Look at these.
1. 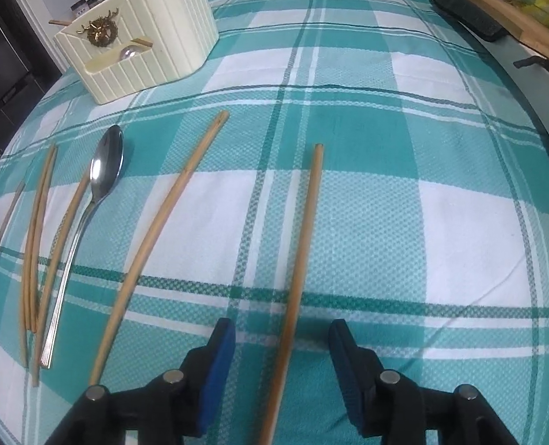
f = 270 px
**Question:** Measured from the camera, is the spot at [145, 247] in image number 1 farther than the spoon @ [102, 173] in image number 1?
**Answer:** nope

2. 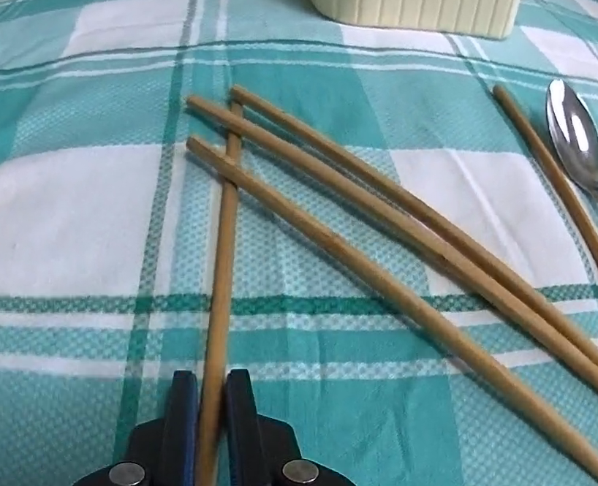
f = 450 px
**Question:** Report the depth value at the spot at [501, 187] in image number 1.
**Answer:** It's about 14.1 centimeters away.

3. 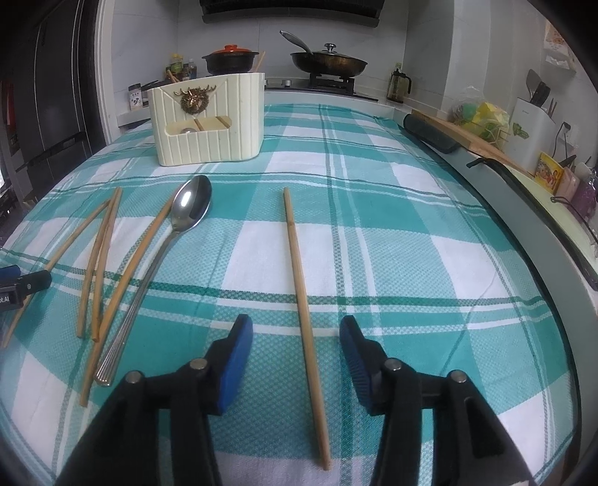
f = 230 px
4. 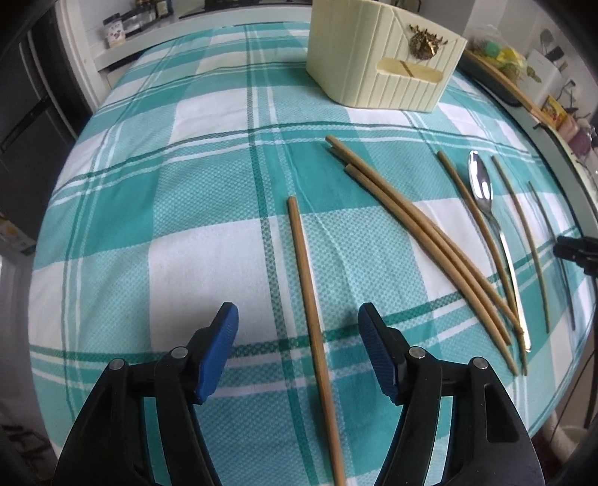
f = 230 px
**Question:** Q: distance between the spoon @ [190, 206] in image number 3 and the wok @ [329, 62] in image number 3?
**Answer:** Roughly 85.2 centimeters.

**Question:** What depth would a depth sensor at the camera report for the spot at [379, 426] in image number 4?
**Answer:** It's about 9.9 centimeters away.

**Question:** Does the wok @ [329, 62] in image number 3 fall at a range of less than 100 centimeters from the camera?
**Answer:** yep

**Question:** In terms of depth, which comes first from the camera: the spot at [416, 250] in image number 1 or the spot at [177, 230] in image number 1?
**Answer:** The spot at [416, 250] in image number 1 is closer to the camera.

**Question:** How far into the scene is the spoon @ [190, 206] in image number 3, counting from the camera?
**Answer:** The spoon @ [190, 206] in image number 3 sits about 19.0 centimeters away.

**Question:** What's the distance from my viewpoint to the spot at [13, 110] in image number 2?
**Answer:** It's about 20.3 centimeters away.

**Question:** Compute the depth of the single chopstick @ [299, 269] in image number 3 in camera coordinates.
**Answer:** The depth is 16.2 centimeters.

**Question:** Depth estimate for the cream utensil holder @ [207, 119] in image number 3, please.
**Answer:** The depth is 24.6 centimeters.

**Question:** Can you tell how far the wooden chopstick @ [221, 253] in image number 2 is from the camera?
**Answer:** Maybe 15.4 centimeters.

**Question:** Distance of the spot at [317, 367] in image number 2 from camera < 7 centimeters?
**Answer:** nope

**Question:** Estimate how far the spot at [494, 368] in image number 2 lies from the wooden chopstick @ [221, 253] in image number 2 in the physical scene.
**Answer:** Close to 10.1 centimeters.

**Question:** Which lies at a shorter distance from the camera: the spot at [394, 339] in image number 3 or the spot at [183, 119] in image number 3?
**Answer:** The spot at [394, 339] in image number 3, it seems.

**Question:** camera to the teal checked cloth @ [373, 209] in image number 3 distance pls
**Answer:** The teal checked cloth @ [373, 209] in image number 3 sits about 22.5 centimeters away.

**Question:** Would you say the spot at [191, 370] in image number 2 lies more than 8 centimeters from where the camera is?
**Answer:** yep

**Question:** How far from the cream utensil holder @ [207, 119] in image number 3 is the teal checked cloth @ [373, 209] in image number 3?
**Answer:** About 23.7 centimeters.

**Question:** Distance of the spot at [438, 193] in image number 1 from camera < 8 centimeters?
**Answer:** nope

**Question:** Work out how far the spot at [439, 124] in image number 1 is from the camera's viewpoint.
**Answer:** I'd say 17.4 centimeters.

